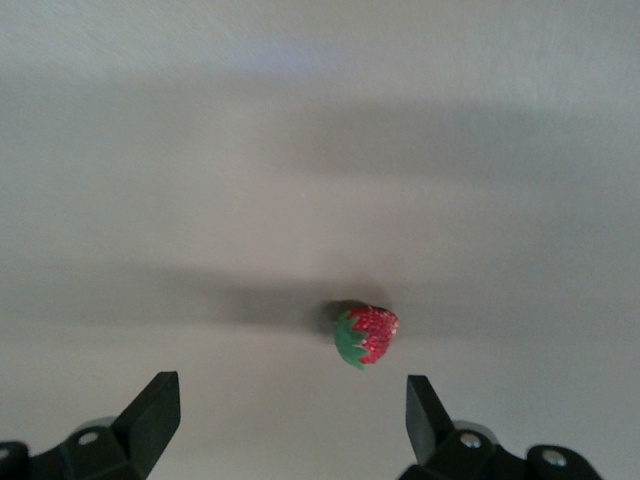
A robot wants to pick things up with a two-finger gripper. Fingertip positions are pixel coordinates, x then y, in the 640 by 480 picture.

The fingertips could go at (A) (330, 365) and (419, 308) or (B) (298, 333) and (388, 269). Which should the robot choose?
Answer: A

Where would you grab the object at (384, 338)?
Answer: [[314, 333], [415, 313]]

